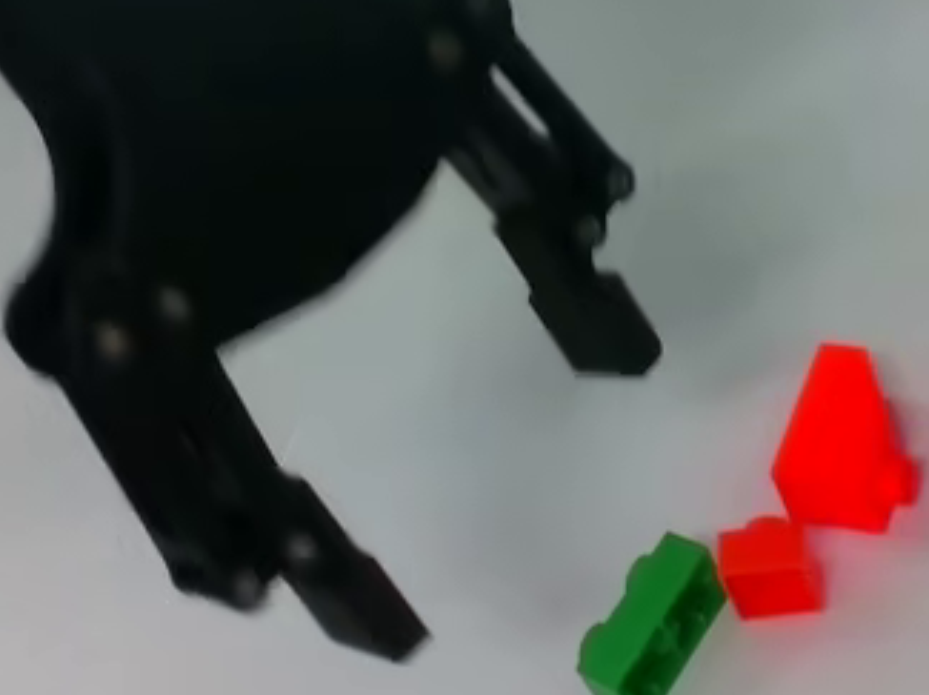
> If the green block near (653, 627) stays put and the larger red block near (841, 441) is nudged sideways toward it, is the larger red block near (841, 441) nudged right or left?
left
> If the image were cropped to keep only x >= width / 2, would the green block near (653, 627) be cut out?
no
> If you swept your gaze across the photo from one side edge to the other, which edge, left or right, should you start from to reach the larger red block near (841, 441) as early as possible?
right
